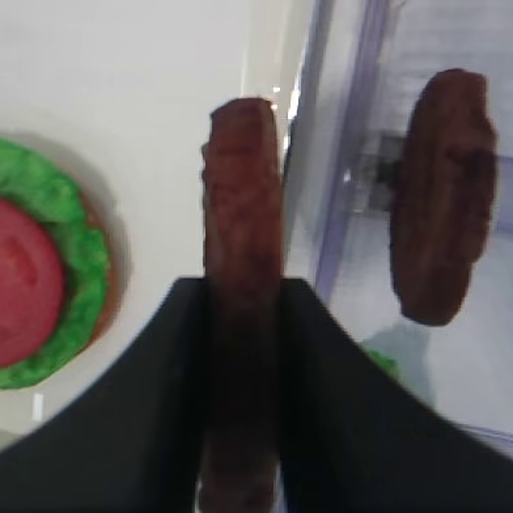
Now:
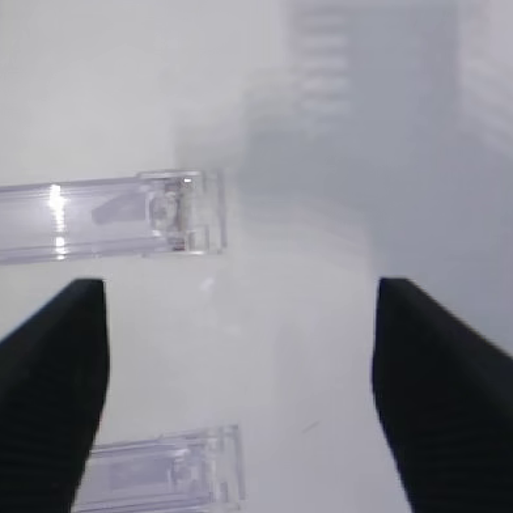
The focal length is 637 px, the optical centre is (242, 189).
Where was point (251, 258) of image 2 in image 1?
out of view
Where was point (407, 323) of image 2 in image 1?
on the gripper
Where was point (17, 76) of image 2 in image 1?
out of view
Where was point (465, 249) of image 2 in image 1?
out of view
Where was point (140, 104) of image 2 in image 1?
out of view
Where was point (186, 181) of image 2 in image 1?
out of view
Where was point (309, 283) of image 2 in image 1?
out of view
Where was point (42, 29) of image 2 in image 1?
out of view
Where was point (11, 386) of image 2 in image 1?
on the gripper
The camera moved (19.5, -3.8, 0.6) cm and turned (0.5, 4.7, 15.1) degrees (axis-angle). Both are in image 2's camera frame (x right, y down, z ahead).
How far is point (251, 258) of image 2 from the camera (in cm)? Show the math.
In image 1: out of view, so can't triangulate
Depth by eye ≈ 29.1 cm
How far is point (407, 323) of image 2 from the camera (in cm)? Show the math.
In image 1: it moves with the camera, so can't triangulate
Depth by eye ≈ 10.1 cm
